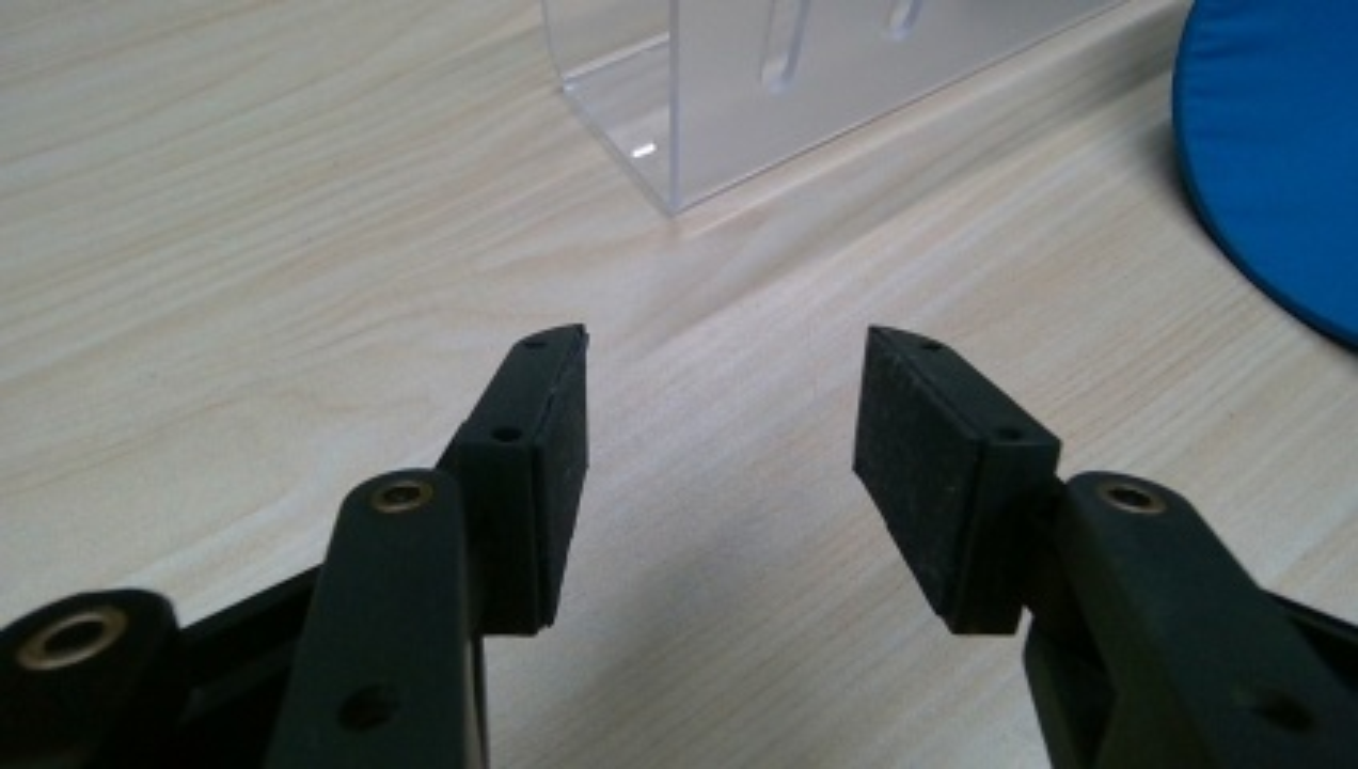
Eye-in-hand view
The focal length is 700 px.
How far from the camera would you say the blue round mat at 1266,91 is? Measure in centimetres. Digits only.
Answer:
18.3
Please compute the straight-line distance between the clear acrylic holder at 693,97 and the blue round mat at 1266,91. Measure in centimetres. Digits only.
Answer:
15.7
